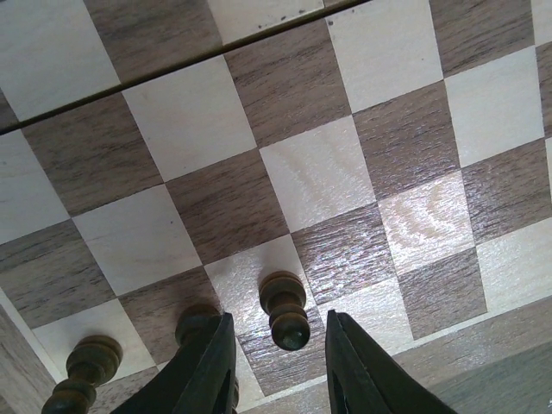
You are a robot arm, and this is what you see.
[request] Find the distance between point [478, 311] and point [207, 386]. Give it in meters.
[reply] Roughly 0.112 m.
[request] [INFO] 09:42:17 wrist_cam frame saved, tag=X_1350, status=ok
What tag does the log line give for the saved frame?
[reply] X_1350
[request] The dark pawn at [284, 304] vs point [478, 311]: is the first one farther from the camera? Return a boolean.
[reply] False
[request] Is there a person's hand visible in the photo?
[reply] No, there is no person's hand in view.
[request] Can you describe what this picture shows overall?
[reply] A wooden board with alternating light and dark squares is seen from above, with a dark seam running across its upper part. A few dark, turned wooden pieces stand on it near the bottom, and the black fingers of a gripper reach in from the lower edge.
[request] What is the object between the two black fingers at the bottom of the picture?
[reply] A dark brown wooden chess pawn
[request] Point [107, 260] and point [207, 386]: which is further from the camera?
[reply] Point [107, 260].
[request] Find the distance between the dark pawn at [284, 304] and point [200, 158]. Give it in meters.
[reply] Roughly 0.051 m.
